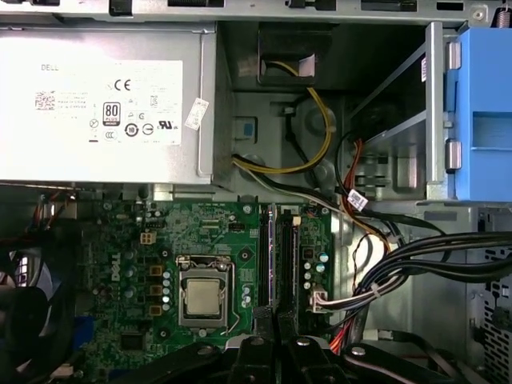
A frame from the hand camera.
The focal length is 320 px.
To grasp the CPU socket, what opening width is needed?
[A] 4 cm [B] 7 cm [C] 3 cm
[A] 4 cm
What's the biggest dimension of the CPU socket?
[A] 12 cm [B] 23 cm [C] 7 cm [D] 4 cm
[C] 7 cm
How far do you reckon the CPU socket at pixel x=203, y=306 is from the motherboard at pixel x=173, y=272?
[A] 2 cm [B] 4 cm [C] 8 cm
[B] 4 cm
